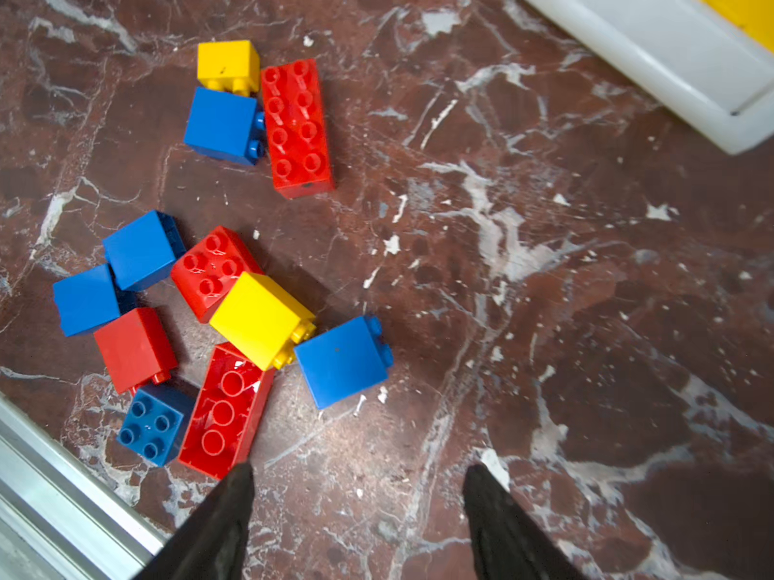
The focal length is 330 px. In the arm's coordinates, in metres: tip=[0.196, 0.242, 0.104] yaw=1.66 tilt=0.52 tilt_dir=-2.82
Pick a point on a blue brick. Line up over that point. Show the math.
Blue brick: at (345, 359)
Going straight down, the gripper lands at: (373, 390)
Offset right in the image ≈ -0.011 m
Offset up in the image ≈ 0.021 m
Image right, in the arm's axes = (cos(yaw), sin(yaw)) = (cos(1.66), sin(1.66)) = (-0.089, 0.996)
Image up, in the arm's axes = (-sin(yaw), cos(yaw)) = (-0.996, -0.089)
Move = offset right × image right + offset up × image up = -0.011 × (-0.089, 0.996) + 0.021 × (-0.996, -0.089) = (-0.020, -0.013) m
Target = tip + move = (0.196, 0.242) + (-0.020, -0.013) = (0.176, 0.229) m
Distance to move = √((-0.020)² + (-0.013)²) = 0.024 m
Lined up before moving (within 0.02 m)? 0.024 ≥ 0.02, so no
